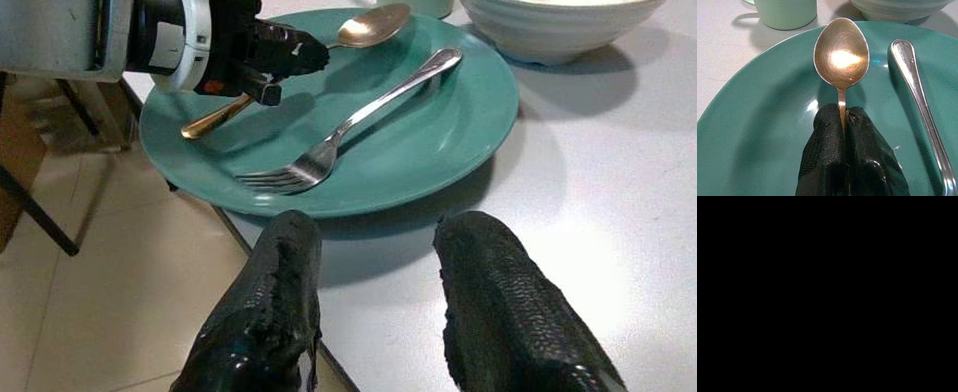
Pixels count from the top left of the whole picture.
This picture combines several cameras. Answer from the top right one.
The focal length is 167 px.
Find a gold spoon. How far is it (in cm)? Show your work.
Pixel: (840, 52)
Edges: (826, 81), (869, 62)
Size in pixels = √((869 - 826)² + (81 - 62)²) = 47 px
Real size ≈ 3.2 cm
Depth = focal length · real size / size in pixels = 167 · 3.2 / 47 = 11.4 cm
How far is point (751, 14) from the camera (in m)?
0.227
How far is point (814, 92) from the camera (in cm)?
13.6
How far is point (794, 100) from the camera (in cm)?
13.0
